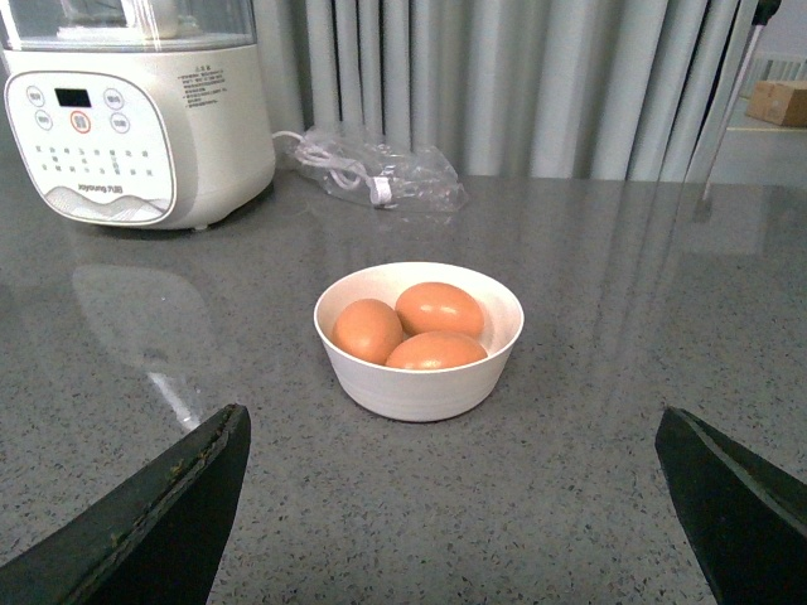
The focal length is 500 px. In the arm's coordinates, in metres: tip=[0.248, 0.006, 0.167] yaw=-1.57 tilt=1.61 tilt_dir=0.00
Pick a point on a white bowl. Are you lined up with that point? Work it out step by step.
White bowl: pixel (416, 396)
Spot straight below the gripper: below the picture
Error right in the picture: about -0.005 m
Error up in the picture: about 0.124 m
Picture right, in the arm's axes = (cos(yaw), sin(yaw)) = (cos(-1.57), sin(-1.57)) = (0.001, -1.000)
Picture up, in the arm's axes = (-sin(yaw), cos(yaw)) = (1.000, 0.001)
Move = error right * picture right + error up * picture up = -0.005 * (0.001, -1.000) + 0.124 * (1.000, 0.001) = (0.124, 0.005) m
Goal = tip + move = (0.248, 0.006) + (0.124, 0.005) = (0.372, 0.011) m
Distance to move = sqrt(0.124^2 + 0.005^2) = 0.124 m
Lined up (within 0.02 m)? 0.124 >= 0.02, so no
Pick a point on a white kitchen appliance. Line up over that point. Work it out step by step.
White kitchen appliance: pixel (135, 100)
Spot straight below the gripper: below the picture
Error right in the picture: about -0.228 m
Error up in the picture: about 0.362 m
Picture right, in the arm's axes = (cos(yaw), sin(yaw)) = (cos(-1.57), sin(-1.57)) = (0.001, -1.000)
Picture up, in the arm's axes = (-sin(yaw), cos(yaw)) = (1.000, 0.001)
Move = error right * picture right + error up * picture up = -0.228 * (0.001, -1.000) + 0.362 * (1.000, 0.001) = (0.362, 0.228) m
Goal = tip + move = (0.248, 0.006) + (0.362, 0.228) = (0.610, 0.234) m
Distance to move = sqrt(0.362^2 + 0.228^2) = 0.428 m
Lined up before the move (within 0.02 m)? 0.428 >= 0.02, so no
